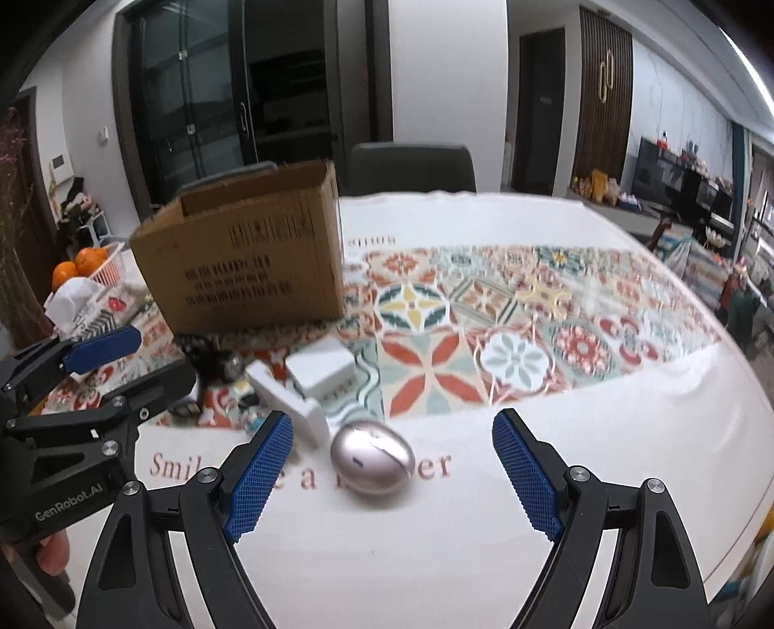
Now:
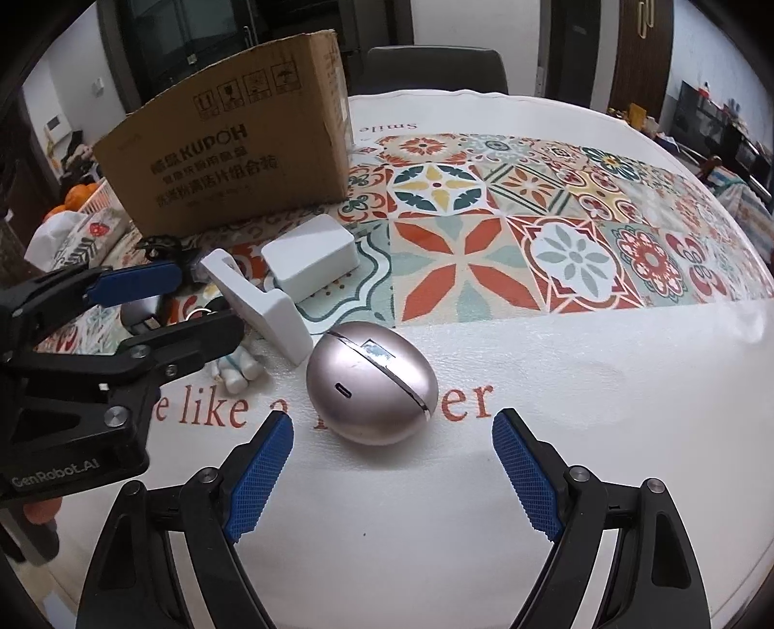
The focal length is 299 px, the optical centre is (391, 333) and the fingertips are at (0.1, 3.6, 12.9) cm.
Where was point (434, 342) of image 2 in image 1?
[411, 430]
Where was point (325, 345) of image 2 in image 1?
[343, 435]
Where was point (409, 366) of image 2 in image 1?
[397, 445]
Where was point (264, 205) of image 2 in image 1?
[276, 317]
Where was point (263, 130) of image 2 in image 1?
[283, 263]
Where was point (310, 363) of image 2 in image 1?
[333, 446]
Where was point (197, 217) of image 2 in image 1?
[219, 318]
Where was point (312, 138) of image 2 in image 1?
[319, 274]
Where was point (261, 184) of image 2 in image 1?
[277, 302]
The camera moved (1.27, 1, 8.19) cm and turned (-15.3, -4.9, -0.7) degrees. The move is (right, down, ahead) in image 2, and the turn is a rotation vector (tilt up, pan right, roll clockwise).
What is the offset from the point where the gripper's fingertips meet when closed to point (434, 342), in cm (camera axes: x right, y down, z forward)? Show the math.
Match in image 1: (411, 430)
Lens distortion: small
Without the rotation = (411, 430) rotated by (15.3, 4.9, 0.7) degrees = (435, 348)
Parallax in y = 348 - 342 = 6 px, too small to triangulate
Estimated depth ≈ 15.7 cm
Right of the camera = (x - centre x) · depth / focal length = (434 - 391) · 15.7 / 299 = 2.3 cm
Down from the camera = (y - centre y) · depth / focal length = (342 - 333) · 15.7 / 299 = 0.5 cm
Offset = (right, down, depth) - fingertips = (2.3, 0.5, 15.7) - (0.1, 3.6, 12.9) = (2.2, -3.1, 2.8) cm
Would closing now pinch that exact spot? no
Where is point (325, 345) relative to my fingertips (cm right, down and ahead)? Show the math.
Match in image 1: (343, 435)
Lens distortion: small
Without the rotation = (343, 435) rotated by (15.3, 4.9, 0.7) degrees = (370, 350)
Parallax in x = 370 - 325 = 45 px
Pixels from centre = 370 - 391 = -21 px
Depth = (focal length · move right - pixels from centre · move ahead) / parallax = (299 · 1.27 - (-21) · 8.19) / 45 = (379.73 - (-171.99)) / 45 = 551.72 / 45 = 12.3 cm
Right of the camera = (x - centre x) · depth / focal length = (325 - 391) · 12.3 / 299 = -2.7 cm
Down from the camera = (y - centre y) · depth / focal length = (345 - 333) · 12.3 / 299 = 0.5 cm
Offset = (right, down, depth) - fingertips = (-2.7, 0.5, 12.3) - (0.1, 3.6, 12.9) = (-2.8, -3.1, -0.6) cm
Would closing now pinch that exact spot? no
